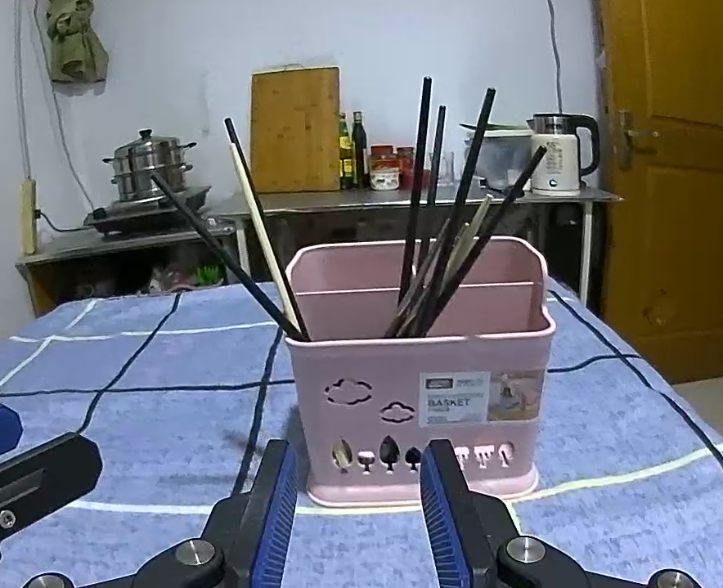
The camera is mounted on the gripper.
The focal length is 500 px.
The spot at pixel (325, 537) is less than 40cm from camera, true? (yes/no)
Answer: yes
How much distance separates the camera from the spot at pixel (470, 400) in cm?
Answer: 26.6cm
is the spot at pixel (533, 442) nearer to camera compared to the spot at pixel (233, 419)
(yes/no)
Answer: yes
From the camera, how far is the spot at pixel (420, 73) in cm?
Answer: 165.2cm
